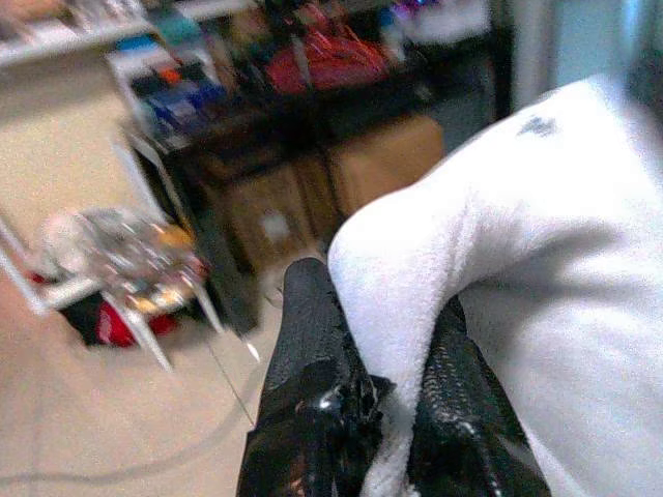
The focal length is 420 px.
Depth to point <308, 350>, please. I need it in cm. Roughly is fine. In camera coordinates, point <308, 350> has a depth of 6 cm.
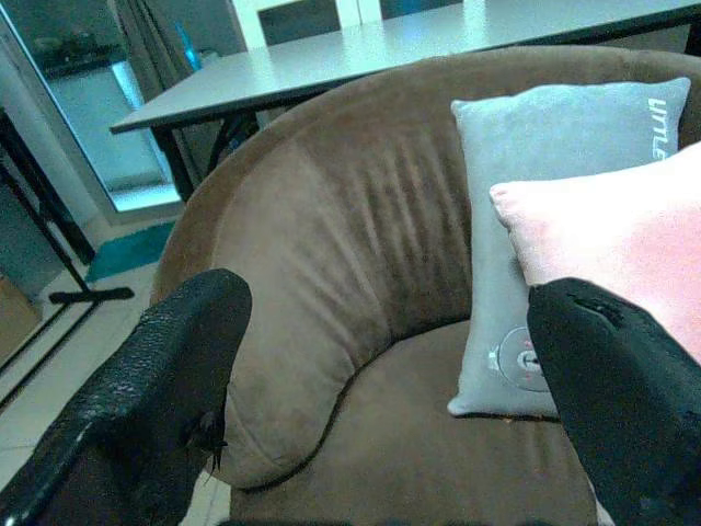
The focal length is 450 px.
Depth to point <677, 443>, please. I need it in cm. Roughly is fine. In camera coordinates, point <677, 443> has a depth of 6 cm.
